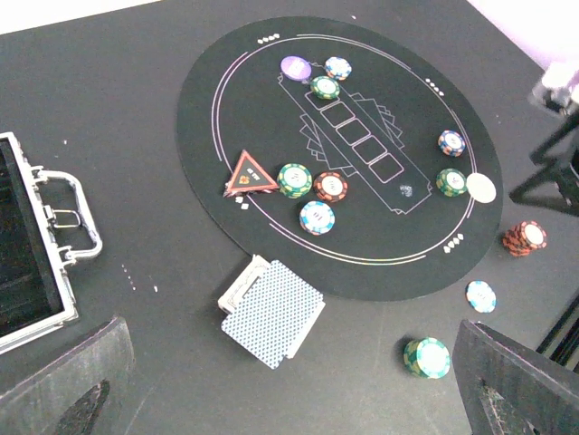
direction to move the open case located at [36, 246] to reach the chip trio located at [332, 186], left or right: right
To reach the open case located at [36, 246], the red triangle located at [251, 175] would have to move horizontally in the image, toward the left.
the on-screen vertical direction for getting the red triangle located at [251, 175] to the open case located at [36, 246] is down
